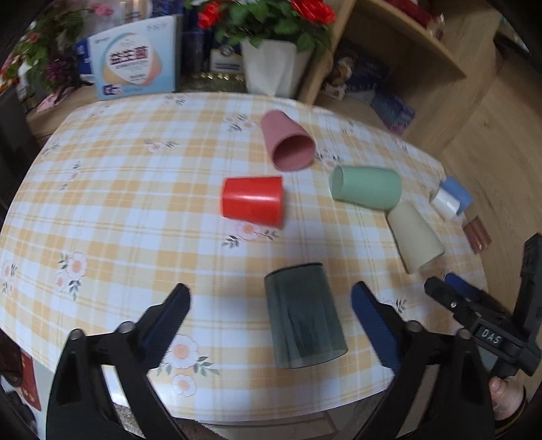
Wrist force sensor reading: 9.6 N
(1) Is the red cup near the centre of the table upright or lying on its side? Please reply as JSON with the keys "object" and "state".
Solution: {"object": "red cup", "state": "lying on its side"}
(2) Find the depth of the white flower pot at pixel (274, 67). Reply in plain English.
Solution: Its depth is about 36 cm.
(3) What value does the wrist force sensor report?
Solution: It reports 9.6 N.
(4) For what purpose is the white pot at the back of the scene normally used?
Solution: It is normally used to hold a plant or flowers.
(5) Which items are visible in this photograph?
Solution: The photograph shows several coloured cups, a table with a floral-patterned covering, red flowers in a white pot, and parts of a black gripper.
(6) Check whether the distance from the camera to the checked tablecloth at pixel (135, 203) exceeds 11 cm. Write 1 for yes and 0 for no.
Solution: 1
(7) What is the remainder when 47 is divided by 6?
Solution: The remainder is 5.
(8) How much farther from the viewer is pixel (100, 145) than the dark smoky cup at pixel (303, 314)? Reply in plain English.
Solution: Pixel (100, 145) is 12 cm farther back.
